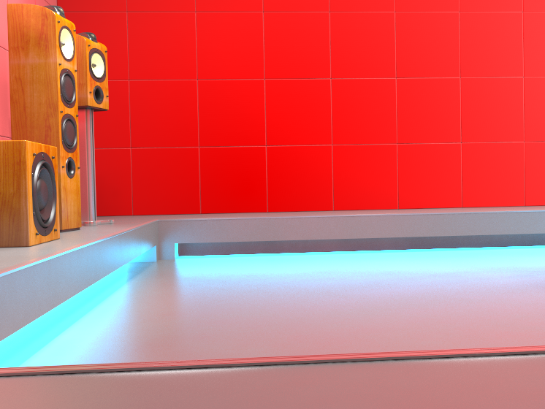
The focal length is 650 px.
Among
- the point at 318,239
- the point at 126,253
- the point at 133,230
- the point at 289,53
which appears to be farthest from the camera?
the point at 289,53

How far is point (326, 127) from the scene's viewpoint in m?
4.89

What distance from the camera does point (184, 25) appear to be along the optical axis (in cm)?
483

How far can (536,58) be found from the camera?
4.94 meters

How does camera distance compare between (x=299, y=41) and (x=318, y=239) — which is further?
(x=299, y=41)

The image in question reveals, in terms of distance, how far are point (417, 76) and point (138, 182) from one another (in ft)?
7.39

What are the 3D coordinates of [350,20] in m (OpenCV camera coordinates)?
(0.59, -1.39, 4.87)

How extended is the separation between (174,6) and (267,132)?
1.14 m

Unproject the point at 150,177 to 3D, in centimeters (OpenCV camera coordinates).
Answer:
(-90, -20, 484)

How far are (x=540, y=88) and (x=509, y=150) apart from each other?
0.53m

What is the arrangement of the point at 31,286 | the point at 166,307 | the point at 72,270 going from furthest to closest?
the point at 166,307
the point at 72,270
the point at 31,286

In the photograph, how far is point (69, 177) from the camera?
120 inches

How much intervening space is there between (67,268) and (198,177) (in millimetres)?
2860

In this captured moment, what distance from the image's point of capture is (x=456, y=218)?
4.13 m

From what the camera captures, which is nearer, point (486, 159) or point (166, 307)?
point (166, 307)

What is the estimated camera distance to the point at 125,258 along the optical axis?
2971 mm

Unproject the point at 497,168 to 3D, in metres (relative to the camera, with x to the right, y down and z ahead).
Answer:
(1.74, -0.28, 4.94)

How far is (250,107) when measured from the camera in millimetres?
4862

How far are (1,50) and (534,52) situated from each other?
12.3ft

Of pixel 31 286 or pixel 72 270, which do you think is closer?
pixel 31 286

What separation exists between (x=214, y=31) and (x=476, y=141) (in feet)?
7.08

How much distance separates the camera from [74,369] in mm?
656

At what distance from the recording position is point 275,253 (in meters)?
4.26
